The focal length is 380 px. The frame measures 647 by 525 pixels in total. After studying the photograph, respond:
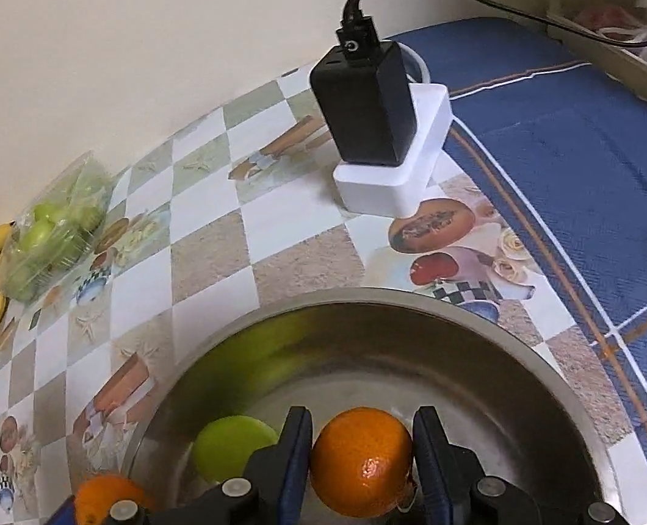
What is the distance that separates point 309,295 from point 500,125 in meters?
0.195

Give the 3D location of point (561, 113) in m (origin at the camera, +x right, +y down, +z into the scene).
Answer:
(0.181, -0.127, 0.236)

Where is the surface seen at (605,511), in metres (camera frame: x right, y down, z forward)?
(0.061, 0.051, 0.049)

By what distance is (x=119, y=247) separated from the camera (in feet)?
1.046

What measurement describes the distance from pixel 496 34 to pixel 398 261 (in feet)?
1.088

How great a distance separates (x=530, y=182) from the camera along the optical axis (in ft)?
0.684

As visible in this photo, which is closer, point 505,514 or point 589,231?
point 505,514

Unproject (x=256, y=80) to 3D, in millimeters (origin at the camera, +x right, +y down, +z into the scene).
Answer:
(-80, -211, 390)

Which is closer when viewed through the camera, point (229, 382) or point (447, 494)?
point (447, 494)

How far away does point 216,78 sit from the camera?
37.7cm

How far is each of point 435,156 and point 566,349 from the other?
151 mm

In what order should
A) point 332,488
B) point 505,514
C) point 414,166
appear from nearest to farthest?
point 505,514 < point 332,488 < point 414,166

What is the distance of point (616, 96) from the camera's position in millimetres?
233

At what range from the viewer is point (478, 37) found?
0.339m

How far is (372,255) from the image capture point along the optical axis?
0.711 ft

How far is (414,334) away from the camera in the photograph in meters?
0.158

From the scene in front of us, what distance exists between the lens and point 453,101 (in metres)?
0.277

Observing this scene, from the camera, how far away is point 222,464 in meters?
0.144

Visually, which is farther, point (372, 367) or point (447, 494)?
point (372, 367)

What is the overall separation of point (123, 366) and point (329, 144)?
9.02 inches

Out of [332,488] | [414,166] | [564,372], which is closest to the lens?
[332,488]

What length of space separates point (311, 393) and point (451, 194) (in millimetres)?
146

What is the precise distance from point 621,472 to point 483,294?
0.375ft
